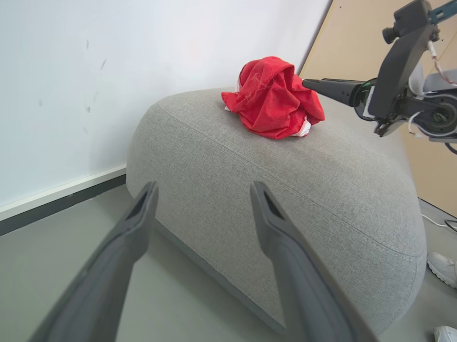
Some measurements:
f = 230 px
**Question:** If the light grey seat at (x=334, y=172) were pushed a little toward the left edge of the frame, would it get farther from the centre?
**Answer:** no

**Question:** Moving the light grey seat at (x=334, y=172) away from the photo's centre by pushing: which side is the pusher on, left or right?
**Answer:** left

